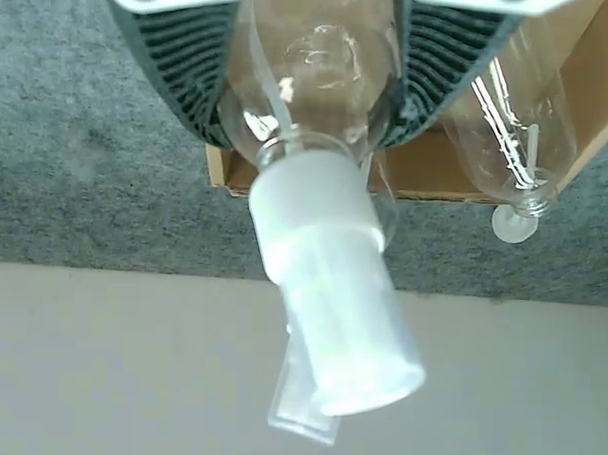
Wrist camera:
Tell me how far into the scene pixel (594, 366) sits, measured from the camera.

Approx. 0.38 metres.

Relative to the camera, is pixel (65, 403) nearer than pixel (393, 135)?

No.

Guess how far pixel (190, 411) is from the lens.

Approx. 0.30 metres.

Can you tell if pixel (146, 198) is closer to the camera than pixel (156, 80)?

No.

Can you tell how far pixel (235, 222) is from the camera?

Approx. 0.29 metres.

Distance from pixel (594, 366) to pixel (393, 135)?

Approx. 0.37 metres.

